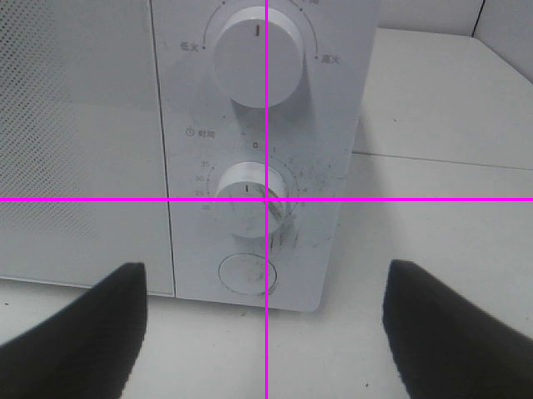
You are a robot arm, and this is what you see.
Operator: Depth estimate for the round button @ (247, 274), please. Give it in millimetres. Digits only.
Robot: 256
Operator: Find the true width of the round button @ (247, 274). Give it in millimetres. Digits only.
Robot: 35
